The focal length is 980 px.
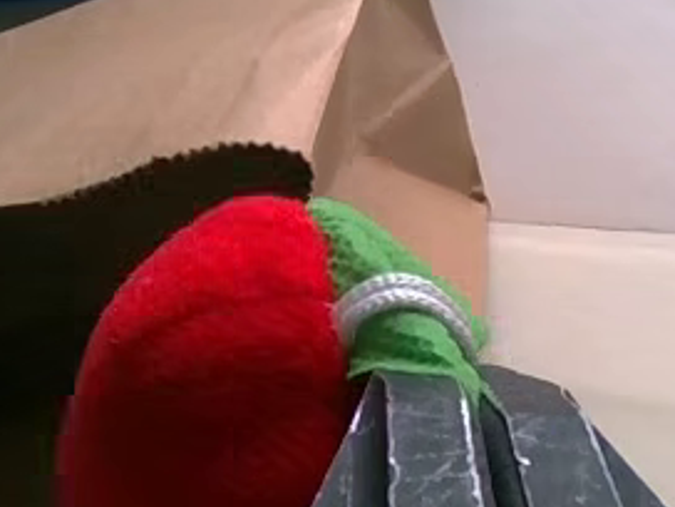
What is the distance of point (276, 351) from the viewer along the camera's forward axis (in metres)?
0.10

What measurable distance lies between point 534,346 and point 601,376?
22 mm

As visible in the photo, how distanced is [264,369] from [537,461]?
0.105 feet

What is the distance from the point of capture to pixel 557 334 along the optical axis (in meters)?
0.26

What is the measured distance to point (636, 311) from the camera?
10.09 inches

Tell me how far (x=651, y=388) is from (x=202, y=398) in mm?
170

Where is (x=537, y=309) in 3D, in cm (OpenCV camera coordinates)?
(5.5, 1.6, 26.9)

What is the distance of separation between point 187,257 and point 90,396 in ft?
0.06

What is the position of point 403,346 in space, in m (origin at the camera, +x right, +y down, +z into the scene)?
(0.006, 0.009, 0.094)

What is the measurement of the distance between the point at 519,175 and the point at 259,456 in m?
0.23

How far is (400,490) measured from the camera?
0.07 metres

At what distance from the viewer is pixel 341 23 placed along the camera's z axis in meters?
0.21

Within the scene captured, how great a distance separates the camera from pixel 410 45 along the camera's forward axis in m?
0.25

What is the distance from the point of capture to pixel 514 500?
0.230 feet

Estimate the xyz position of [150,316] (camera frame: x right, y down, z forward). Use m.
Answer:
(-0.019, 0.007, 0.100)

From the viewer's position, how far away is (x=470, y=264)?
10.80 inches

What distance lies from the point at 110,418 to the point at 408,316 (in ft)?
0.11

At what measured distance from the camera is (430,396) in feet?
0.28
